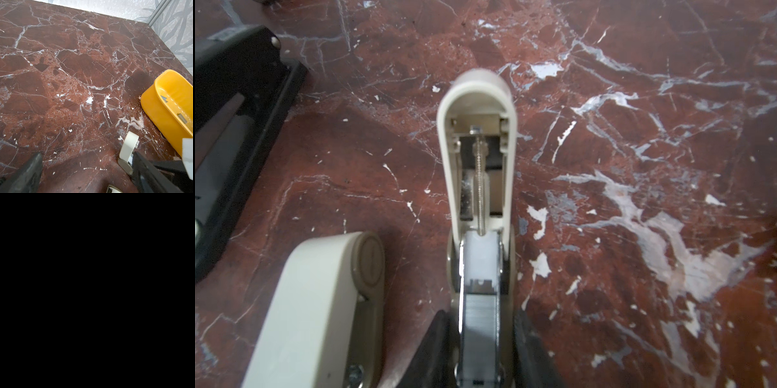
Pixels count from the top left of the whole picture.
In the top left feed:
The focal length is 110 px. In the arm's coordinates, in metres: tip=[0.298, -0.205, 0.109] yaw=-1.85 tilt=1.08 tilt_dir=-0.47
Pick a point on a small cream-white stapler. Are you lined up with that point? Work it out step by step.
Small cream-white stapler: pixel (129, 147)
Going straight down, the gripper lands at: (65, 165)
Offset right in the image: about 0.084 m
Offset up in the image: about 0.020 m
Image right, in the arm's axes = (cos(yaw), sin(yaw)) = (cos(-1.85), sin(-1.85)) = (-0.276, -0.961)
Image up, in the arm's axes = (-sin(yaw), cos(yaw)) = (0.961, -0.276)
Move = offset right * image right + offset up * image up = 0.084 * (-0.276, -0.961) + 0.020 * (0.961, -0.276) = (-0.004, -0.086) m
Target = tip + move = (0.298, -0.205) + (-0.004, -0.086) = (0.294, -0.291) m
Distance to move = sqrt((-0.004)^2 + (-0.086)^2) = 0.086 m
Lined up (within 0.02 m)? 0.086 >= 0.02, so no
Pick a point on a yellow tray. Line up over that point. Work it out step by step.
Yellow tray: pixel (167, 117)
Going straight down, the gripper lands at: (65, 165)
Offset right in the image: about 0.198 m
Offset up in the image: about 0.081 m
Image right, in the arm's axes = (cos(yaw), sin(yaw)) = (cos(-1.85), sin(-1.85)) = (-0.276, -0.961)
Image up, in the arm's axes = (-sin(yaw), cos(yaw)) = (0.961, -0.276)
Move = offset right * image right + offset up * image up = 0.198 * (-0.276, -0.961) + 0.081 * (0.961, -0.276) = (0.023, -0.213) m
Target = tip + move = (0.298, -0.205) + (0.023, -0.213) = (0.321, -0.418) m
Distance to move = sqrt(0.023^2 + (-0.213)^2) = 0.214 m
Lined up to begin with (within 0.02 m)? 0.214 >= 0.02, so no
